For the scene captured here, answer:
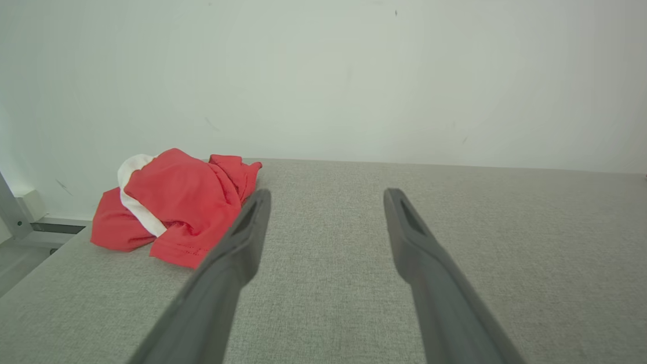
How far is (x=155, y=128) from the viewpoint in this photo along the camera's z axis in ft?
2.183

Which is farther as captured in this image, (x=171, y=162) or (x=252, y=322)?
(x=171, y=162)

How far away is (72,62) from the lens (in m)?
0.613

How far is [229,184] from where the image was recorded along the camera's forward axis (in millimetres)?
347

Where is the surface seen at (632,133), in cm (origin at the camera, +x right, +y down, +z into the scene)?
(69.5, -11.1, 60.0)

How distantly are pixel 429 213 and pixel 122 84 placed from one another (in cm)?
70.0

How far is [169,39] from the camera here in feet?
1.917

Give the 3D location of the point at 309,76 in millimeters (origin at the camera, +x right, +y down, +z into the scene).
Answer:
(-30, -222, 598)

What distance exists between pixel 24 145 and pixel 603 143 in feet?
4.686

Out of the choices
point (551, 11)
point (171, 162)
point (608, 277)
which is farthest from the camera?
point (551, 11)

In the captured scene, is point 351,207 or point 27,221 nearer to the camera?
point 351,207

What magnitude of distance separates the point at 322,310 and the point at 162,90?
62.3 cm

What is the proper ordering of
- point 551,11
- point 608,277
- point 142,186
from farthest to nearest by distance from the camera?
1. point 551,11
2. point 142,186
3. point 608,277

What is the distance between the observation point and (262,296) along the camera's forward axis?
0.784ft

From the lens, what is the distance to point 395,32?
0.555 meters

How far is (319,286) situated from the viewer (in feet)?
0.807

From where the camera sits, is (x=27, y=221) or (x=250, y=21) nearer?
(x=250, y=21)

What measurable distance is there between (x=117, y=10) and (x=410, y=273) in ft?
2.499

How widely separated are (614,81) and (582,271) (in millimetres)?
559

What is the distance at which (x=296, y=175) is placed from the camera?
0.433m

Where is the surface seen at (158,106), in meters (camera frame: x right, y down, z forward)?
(-0.380, -0.173, 0.644)

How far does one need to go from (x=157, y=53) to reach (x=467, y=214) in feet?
2.188

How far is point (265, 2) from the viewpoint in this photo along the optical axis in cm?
54.9
